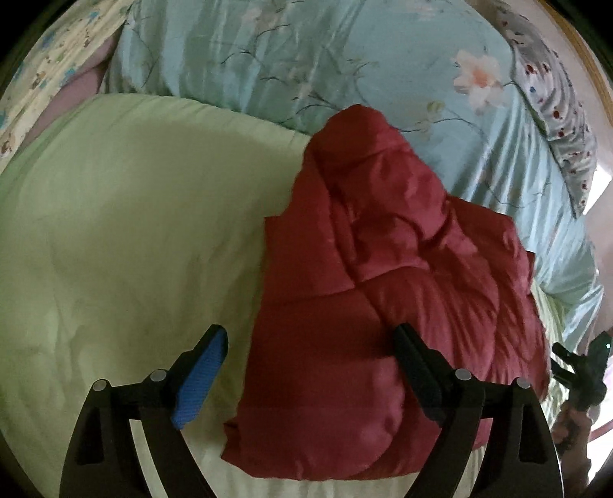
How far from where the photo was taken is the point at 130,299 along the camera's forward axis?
148 millimetres

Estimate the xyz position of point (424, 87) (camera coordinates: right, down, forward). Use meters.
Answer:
(0.141, -0.202, 0.208)

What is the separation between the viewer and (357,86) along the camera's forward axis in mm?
224

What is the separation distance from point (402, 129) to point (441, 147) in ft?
0.215

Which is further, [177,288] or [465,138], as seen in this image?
[465,138]

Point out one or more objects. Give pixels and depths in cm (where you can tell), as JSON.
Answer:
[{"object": "red puffer jacket", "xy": [383, 291]}, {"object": "pale green bedcover", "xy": [127, 238], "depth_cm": 16.7}, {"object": "light blue floral quilt", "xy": [345, 65], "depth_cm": 20.5}]

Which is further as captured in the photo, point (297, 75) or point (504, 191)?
point (504, 191)

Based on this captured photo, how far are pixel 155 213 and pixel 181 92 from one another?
0.193m

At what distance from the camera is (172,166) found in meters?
0.215

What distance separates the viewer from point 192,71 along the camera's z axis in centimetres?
21.1

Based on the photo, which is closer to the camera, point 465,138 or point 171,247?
point 171,247

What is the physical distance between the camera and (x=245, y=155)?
0.248m

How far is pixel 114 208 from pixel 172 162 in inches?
3.27

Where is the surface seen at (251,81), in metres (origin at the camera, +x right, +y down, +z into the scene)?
(-0.068, -0.212, 0.227)

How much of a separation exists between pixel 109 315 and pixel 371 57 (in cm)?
35.9

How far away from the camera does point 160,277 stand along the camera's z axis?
16.7cm

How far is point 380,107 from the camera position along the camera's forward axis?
0.786 ft

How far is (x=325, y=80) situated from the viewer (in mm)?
222
